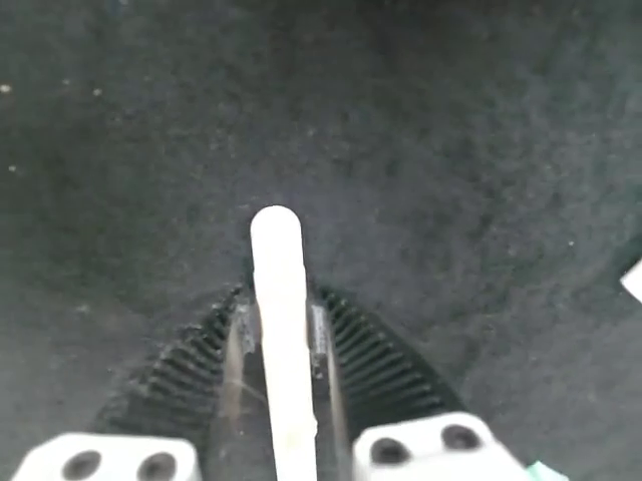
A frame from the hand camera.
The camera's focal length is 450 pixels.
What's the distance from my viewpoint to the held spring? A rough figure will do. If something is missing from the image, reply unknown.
unknown
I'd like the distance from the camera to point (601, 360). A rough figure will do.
about 131 millimetres
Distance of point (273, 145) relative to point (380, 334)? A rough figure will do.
about 51 millimetres
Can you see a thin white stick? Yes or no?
yes
